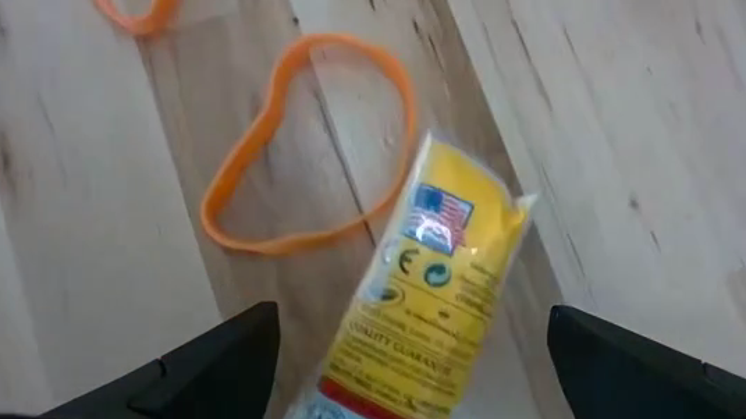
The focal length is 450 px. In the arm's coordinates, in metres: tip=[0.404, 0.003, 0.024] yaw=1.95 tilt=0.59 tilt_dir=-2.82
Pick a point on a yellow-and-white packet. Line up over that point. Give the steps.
Yellow-and-white packet: at (405, 327)
Spot straight below the gripper: (416, 332)
Gap right in the picture ≈ -0.004 m
Gap up in the picture ≈ 0.001 m
Picture right, in the arm's axes = (cos(yaw), sin(yaw)) = (cos(1.95), sin(1.95)) = (-0.370, 0.929)
Picture up, in the arm's axes = (-sin(yaw), cos(yaw)) = (-0.929, -0.370)
Move = gap right * picture right + gap up * picture up = -0.004 * (-0.370, 0.929) + 0.001 * (-0.929, -0.370) = (0.001, -0.004) m
Goal = tip + move = (0.404, 0.003) + (0.001, -0.004) = (0.405, -0.001) m
Length of the move = sqrt(0.001^2 + (-0.004)^2) = 0.004 m
Already lined up (within 0.02 m)? 0.004 < 0.02, so yes
